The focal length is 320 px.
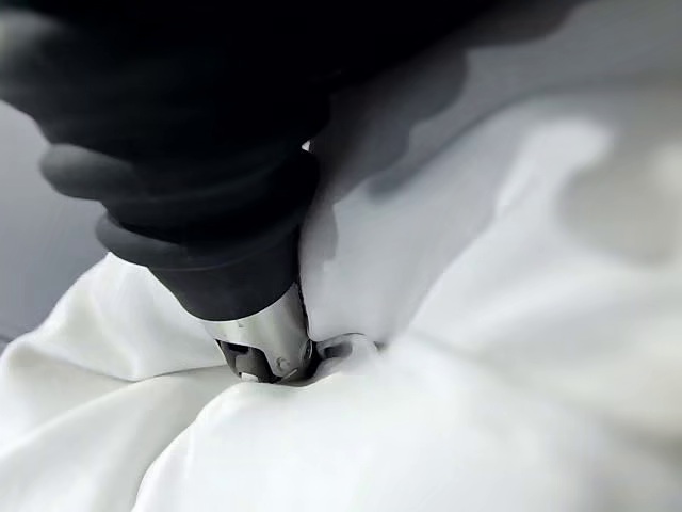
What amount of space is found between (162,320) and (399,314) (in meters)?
0.07

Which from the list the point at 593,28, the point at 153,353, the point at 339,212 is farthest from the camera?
the point at 153,353

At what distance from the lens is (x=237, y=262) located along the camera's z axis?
0.06 m

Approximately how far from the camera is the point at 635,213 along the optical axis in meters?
0.04

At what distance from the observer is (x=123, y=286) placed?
8.6cm

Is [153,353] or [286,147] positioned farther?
[153,353]

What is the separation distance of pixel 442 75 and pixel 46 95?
5.3 cm

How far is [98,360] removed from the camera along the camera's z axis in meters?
0.10

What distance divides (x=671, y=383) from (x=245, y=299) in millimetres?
72

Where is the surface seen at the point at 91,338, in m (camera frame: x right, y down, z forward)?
(-0.074, 0.022, 0.098)

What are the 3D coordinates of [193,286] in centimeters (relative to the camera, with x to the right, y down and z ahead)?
(-2.9, 0.4, 6.7)

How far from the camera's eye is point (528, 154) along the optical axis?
2.37 inches

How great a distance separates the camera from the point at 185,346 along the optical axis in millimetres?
92

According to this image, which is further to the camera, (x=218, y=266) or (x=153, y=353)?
(x=153, y=353)

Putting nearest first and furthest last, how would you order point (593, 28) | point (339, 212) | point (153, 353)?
point (593, 28)
point (339, 212)
point (153, 353)

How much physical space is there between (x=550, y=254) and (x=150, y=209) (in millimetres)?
72

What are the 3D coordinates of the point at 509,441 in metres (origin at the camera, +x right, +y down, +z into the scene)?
(0.028, 0.027, 0.050)

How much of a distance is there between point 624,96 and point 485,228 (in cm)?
2.6

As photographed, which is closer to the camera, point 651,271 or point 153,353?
point 651,271

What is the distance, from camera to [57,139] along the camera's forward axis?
0.138 feet

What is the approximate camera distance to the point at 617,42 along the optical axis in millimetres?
40

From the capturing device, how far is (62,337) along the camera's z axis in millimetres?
99
